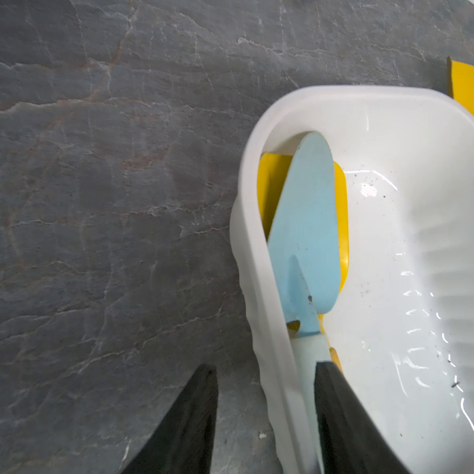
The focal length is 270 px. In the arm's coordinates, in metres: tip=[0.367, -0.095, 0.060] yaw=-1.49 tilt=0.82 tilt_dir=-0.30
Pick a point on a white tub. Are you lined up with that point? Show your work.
White tub: at (412, 246)
Where the gripper would land, going straight down: (259, 381)
Gap right in the image ≈ 0.141 m
Gap up in the image ≈ 0.066 m
Image right, in the arm's axes = (cos(yaw), sin(yaw)) = (cos(-1.49), sin(-1.49)) = (0.081, -0.997)
Image up, in the arm's axes = (-sin(yaw), cos(yaw)) = (0.997, 0.081)
Move = gap right × image right + gap up × image up = 0.141 × (0.081, -0.997) + 0.066 × (0.997, 0.081) = (0.077, -0.135) m
New position = tip + move = (0.367, -0.095) + (0.077, -0.135) = (0.444, -0.230) m
Length of the move = √(0.077² + (-0.135)²) = 0.155 m
Lined up (within 0.02 m)? 0.155 ≥ 0.02, so no
